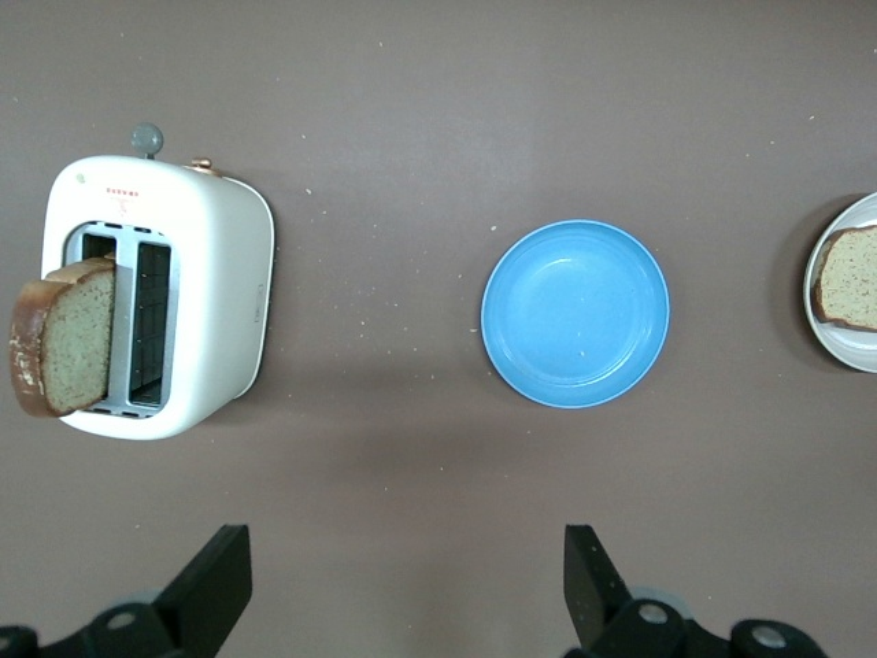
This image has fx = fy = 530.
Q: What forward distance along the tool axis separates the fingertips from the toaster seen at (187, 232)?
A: Something like 24.5cm.
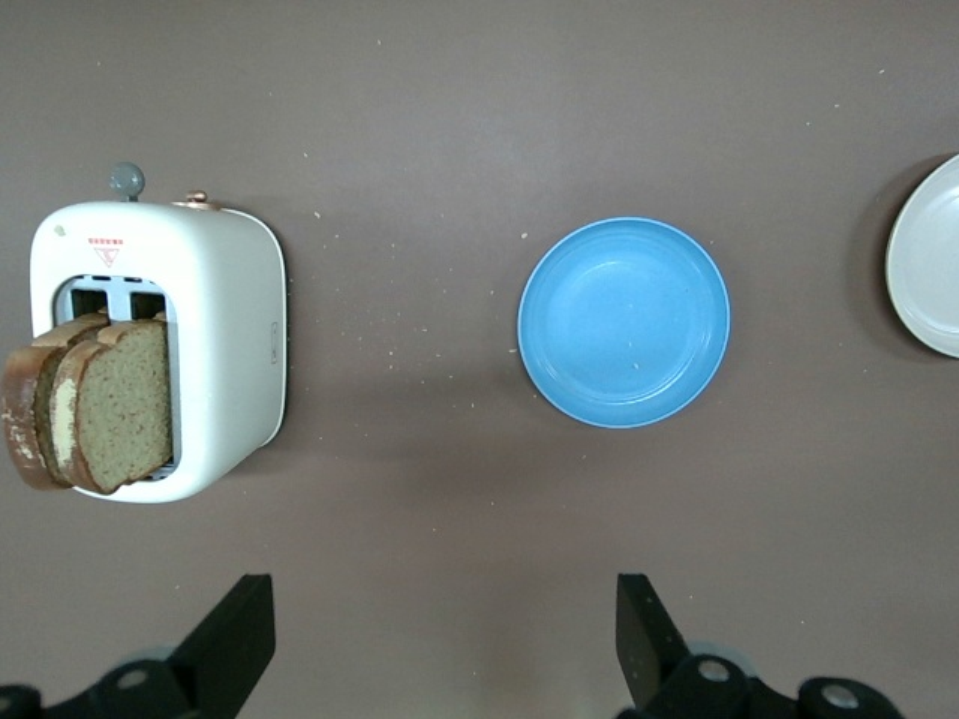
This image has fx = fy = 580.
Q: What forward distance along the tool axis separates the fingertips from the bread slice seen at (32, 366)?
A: Something like 18.9cm.
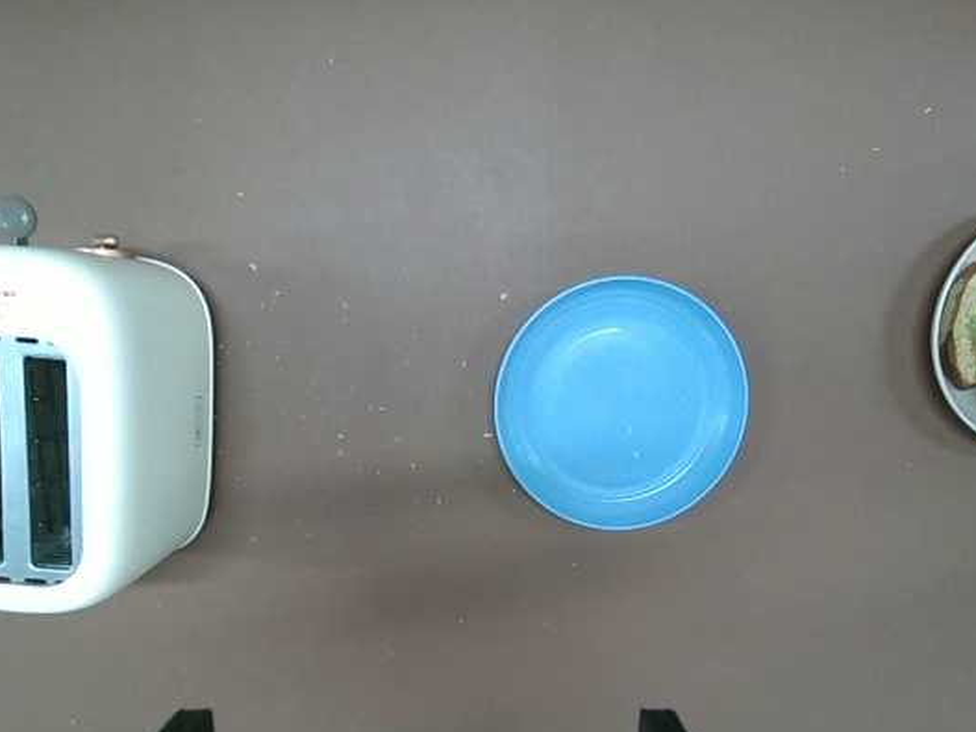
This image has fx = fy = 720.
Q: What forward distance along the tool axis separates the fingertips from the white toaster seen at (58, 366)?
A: Something like 28.7cm.
